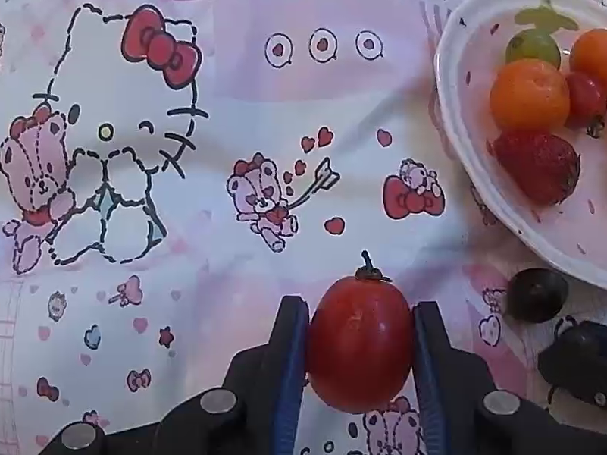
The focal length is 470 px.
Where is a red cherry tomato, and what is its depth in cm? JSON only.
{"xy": [360, 333], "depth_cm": 11.2}
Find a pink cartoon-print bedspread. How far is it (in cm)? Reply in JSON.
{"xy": [158, 111], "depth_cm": 19.2}
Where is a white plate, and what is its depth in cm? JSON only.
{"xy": [596, 237], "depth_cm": 22.6}
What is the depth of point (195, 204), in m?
0.194
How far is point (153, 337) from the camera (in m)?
0.152
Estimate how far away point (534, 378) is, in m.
0.189
